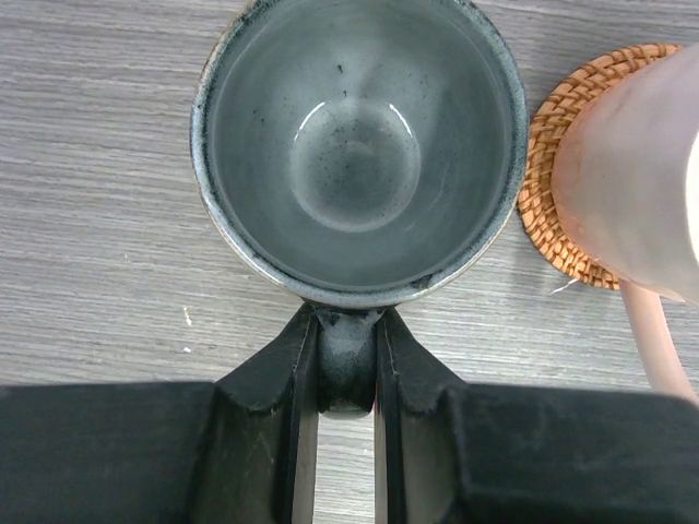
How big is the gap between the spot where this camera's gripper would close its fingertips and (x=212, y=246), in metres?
0.085

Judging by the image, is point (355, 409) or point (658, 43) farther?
point (658, 43)

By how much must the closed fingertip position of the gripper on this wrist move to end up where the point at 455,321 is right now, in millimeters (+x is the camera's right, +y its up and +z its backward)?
(53, -11, -56)

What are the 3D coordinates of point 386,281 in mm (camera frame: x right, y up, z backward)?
(10, -5, -124)

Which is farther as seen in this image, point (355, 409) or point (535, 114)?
point (535, 114)

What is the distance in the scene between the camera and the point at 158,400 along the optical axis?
1.33 inches

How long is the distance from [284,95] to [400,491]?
0.357 feet

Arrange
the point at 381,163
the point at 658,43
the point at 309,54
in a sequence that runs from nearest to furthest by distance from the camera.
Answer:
1. the point at 309,54
2. the point at 381,163
3. the point at 658,43

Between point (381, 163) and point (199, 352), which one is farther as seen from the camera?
point (199, 352)

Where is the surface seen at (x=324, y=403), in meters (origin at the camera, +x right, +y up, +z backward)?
(-0.007, -0.040, -0.122)

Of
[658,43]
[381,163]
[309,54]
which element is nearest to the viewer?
[309,54]

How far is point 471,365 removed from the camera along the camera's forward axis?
8.25 inches

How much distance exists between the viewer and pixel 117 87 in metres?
0.189

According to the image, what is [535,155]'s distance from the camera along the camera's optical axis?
0.612 feet

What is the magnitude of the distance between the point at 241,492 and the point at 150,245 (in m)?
0.180

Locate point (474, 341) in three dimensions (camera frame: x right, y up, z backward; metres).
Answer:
(0.060, -0.038, -0.207)

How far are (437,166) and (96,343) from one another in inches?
7.30

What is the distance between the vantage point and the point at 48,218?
0.200 metres

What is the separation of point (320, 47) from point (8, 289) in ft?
0.643

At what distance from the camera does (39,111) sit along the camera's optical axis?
191 millimetres

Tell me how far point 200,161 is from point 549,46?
0.528ft

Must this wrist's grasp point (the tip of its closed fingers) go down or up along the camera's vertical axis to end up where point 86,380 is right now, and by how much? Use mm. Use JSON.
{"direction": "down", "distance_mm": 42}

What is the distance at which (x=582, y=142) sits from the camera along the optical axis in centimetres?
15.2

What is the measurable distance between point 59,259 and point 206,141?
147 millimetres

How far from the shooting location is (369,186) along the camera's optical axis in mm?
145

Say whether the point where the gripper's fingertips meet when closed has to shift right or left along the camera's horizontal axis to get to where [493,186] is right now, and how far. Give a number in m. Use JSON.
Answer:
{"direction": "right", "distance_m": 0.039}

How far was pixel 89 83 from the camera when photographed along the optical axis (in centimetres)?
18.9
